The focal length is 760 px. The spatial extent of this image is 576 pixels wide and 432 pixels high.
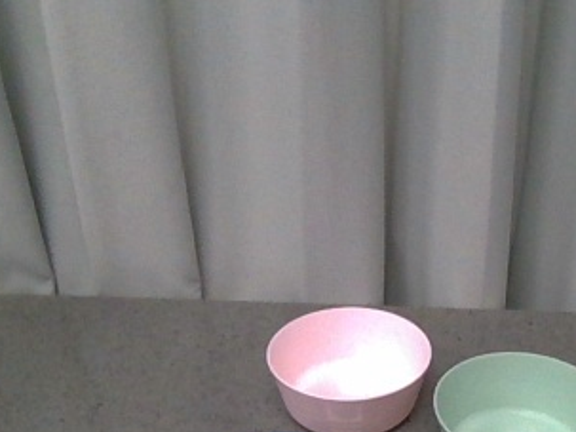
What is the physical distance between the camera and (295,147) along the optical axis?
0.638 metres

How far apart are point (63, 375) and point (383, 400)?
0.884ft

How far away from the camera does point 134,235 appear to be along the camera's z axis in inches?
27.17

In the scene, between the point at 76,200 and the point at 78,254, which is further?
the point at 78,254

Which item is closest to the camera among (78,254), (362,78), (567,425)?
(567,425)

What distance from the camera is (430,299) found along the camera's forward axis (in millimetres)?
700

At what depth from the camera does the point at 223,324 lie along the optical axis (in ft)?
2.205

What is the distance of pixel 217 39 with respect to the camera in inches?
24.51

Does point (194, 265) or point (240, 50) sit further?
point (194, 265)

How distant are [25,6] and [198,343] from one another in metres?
0.296

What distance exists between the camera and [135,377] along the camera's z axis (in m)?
0.604

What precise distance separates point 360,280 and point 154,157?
0.682ft

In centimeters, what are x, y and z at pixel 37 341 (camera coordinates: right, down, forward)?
(-21.3, 10.9, 66.4)

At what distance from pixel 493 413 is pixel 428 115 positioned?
254mm

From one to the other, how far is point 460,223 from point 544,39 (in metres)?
0.165

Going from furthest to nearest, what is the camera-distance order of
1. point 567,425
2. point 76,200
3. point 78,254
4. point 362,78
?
1. point 78,254
2. point 76,200
3. point 362,78
4. point 567,425

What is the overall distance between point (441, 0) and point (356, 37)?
70mm

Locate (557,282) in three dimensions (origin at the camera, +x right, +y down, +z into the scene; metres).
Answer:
(0.253, 0.061, 0.687)

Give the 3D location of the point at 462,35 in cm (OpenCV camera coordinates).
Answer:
(13.5, -13.7, 58.8)

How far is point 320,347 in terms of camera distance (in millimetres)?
591

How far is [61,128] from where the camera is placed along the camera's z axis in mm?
667

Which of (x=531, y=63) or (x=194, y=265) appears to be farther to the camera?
(x=194, y=265)

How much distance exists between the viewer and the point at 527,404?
519 mm
